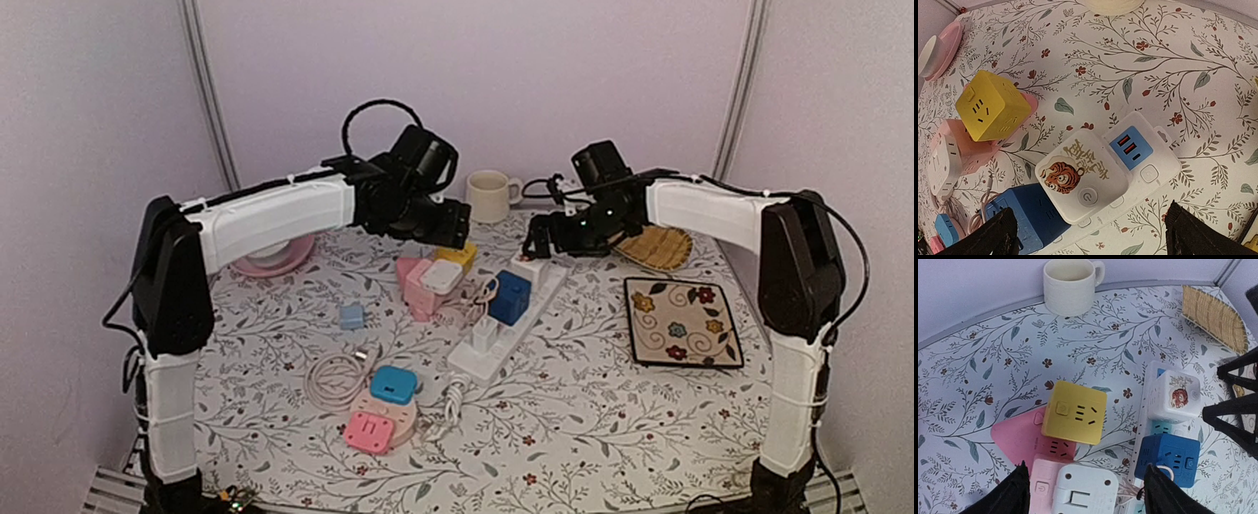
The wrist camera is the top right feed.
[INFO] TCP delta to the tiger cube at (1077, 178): 9 mm to the left, 3 mm up and 33 mm forward.
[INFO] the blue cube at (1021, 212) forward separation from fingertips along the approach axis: 26 mm.
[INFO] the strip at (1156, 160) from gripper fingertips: 95 mm.
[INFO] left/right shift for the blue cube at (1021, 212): 56 mm to the left.
